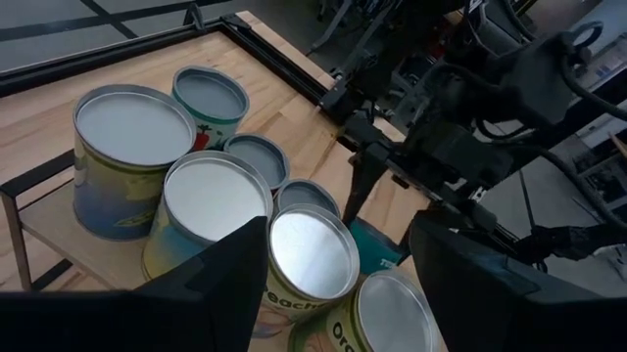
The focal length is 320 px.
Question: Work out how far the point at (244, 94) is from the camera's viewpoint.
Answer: 261 mm

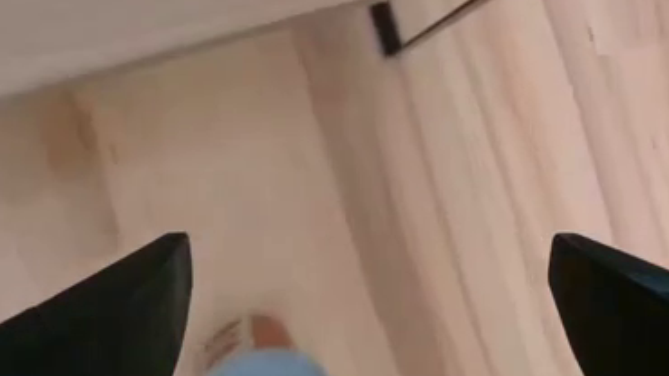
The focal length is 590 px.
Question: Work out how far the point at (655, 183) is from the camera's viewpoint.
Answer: 340 mm

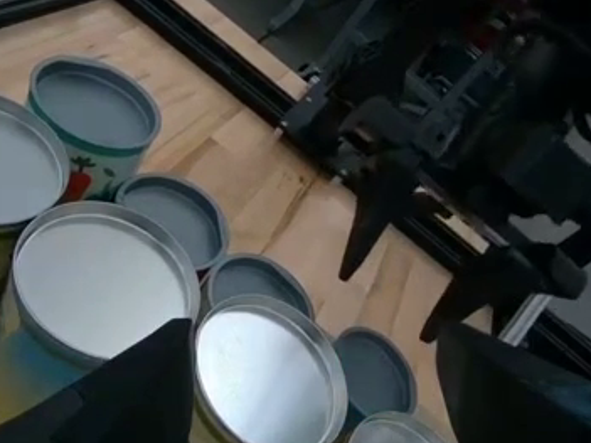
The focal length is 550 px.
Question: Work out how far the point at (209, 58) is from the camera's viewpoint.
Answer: 805 mm

